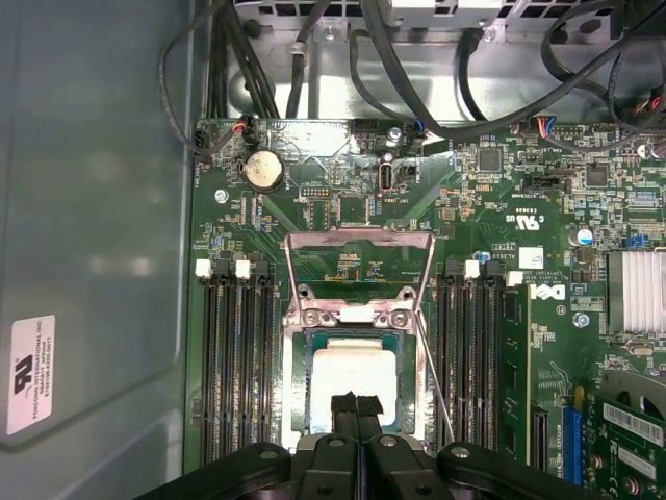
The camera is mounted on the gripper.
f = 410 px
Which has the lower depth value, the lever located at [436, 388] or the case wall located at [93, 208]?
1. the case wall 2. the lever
1. the case wall
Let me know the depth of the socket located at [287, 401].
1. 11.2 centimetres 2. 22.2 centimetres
2. 22.2 centimetres
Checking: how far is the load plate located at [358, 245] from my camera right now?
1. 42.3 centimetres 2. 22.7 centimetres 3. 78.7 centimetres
2. 22.7 centimetres
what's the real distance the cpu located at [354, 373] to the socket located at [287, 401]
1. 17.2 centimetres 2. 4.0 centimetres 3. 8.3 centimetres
2. 4.0 centimetres
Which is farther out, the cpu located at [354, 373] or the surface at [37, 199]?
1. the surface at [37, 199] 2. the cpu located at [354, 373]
2. the cpu located at [354, 373]
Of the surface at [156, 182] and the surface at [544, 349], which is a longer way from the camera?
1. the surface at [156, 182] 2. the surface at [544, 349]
2. the surface at [544, 349]
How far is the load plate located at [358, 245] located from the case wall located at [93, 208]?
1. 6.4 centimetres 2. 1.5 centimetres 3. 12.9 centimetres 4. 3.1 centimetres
3. 12.9 centimetres
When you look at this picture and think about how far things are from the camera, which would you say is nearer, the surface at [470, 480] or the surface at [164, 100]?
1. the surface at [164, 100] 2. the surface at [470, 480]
2. the surface at [470, 480]
